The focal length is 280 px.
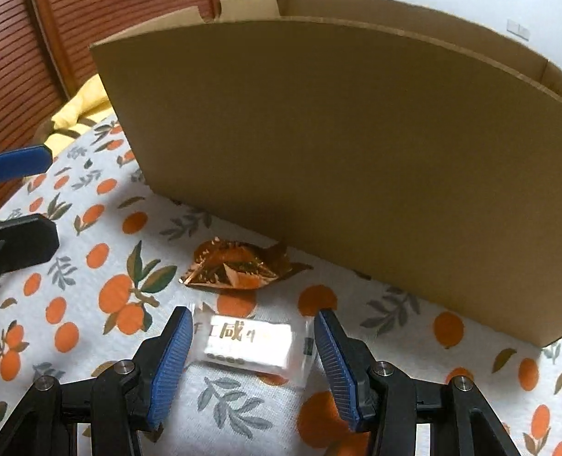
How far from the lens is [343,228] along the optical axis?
0.424ft

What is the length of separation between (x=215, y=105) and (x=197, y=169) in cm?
5.1

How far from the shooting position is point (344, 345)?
9.1cm

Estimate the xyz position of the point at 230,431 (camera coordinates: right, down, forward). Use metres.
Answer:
(-0.020, 0.090, 0.100)

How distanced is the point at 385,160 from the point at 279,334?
0.08 m

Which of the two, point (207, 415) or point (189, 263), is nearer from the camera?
point (207, 415)

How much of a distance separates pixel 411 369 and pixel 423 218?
2.92 inches

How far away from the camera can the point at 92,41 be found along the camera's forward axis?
52.4cm

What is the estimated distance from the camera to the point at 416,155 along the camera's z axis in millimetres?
83

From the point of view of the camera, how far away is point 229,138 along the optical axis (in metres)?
0.12

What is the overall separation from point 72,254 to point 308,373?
0.589 feet

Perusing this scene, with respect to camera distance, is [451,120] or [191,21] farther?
[191,21]

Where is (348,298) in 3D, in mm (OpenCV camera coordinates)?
(36, 36, 143)

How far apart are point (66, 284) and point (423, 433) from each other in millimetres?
230

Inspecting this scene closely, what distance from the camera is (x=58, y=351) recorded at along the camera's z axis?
4.68 inches

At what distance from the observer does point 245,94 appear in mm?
96

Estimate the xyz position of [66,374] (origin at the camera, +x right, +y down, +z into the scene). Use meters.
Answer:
(-0.121, 0.084, 0.110)

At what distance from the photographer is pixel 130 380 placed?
6.5cm

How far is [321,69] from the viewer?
76mm

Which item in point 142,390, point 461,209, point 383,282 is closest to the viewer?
point 142,390

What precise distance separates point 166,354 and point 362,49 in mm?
112

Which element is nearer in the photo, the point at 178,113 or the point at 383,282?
the point at 178,113

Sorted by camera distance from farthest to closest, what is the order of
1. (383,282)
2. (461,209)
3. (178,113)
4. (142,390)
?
(383,282) → (178,113) → (461,209) → (142,390)
